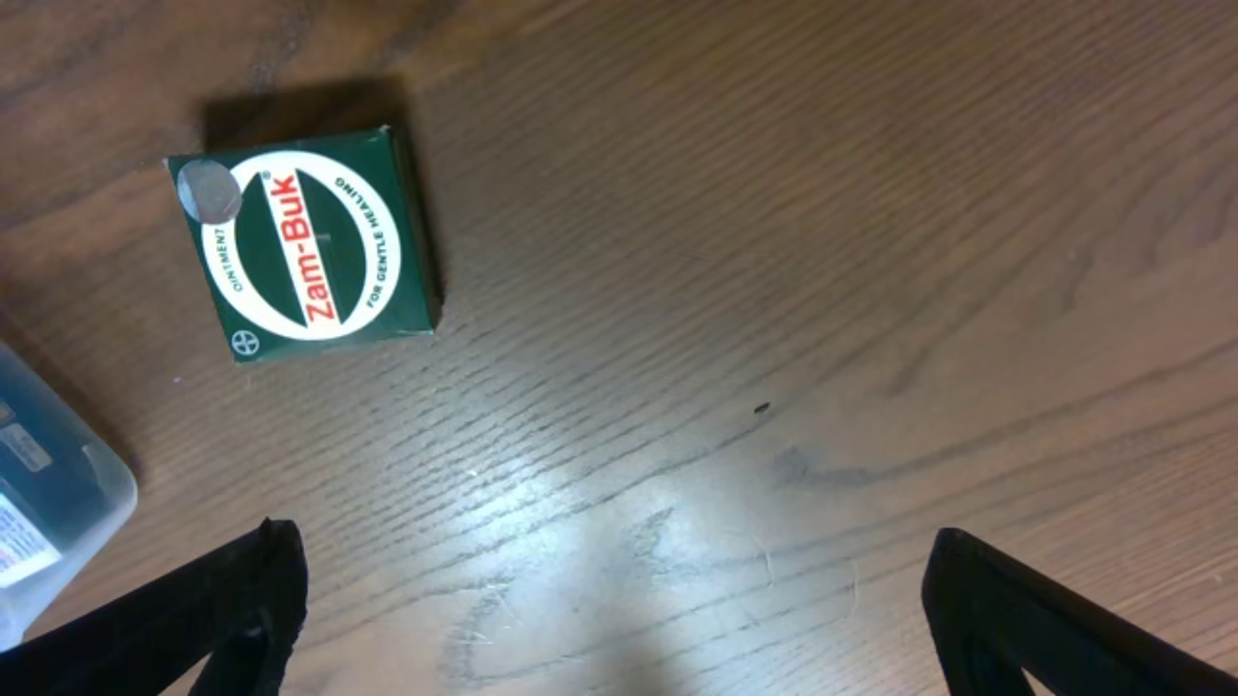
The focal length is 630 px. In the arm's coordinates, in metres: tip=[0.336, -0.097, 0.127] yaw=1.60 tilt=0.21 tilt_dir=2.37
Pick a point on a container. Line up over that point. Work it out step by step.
Container: at (66, 480)
Going straight down, the gripper lands at: (558, 333)
Gap right in the picture ~ -0.162 m
Gap up in the picture ~ -0.039 m
Picture right, in the arm's axes = (cos(yaw), sin(yaw)) = (cos(1.60), sin(1.60)) = (-0.029, 1.000)
Picture up, in the arm's axes = (-sin(yaw), cos(yaw)) = (-1.000, -0.029)
Move = gap right * picture right + gap up * picture up = -0.162 * (-0.029, 1.000) + (-0.039) * (-1.000, -0.029) = (0.044, -0.161) m
New position = tip + move = (0.336, -0.097) + (0.044, -0.161) = (0.380, -0.258) m
Length of the move = sqrt(0.044**2 + (-0.161)**2) = 0.167 m
Already lined up (within 0.02 m)? 0.167 >= 0.02, so no
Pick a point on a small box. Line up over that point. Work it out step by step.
Small box: at (312, 254)
Going straight down, the gripper lands at: (558, 333)
Gap right in the picture ~ -0.072 m
Gap up in the picture ~ 0.034 m
Picture right, in the arm's axes = (cos(yaw), sin(yaw)) = (cos(1.60), sin(1.60)) = (-0.029, 1.000)
Picture up, in the arm's axes = (-sin(yaw), cos(yaw)) = (-1.000, -0.029)
Move = gap right * picture right + gap up * picture up = -0.072 * (-0.029, 1.000) + 0.034 * (-1.000, -0.029) = (-0.032, -0.073) m
New position = tip + move = (0.336, -0.097) + (-0.032, -0.073) = (0.304, -0.170) m
Length of the move = sqrt((-0.032)**2 + (-0.073)**2) = 0.080 m
Already lined up (within 0.02 m)? 0.080 >= 0.02, so no
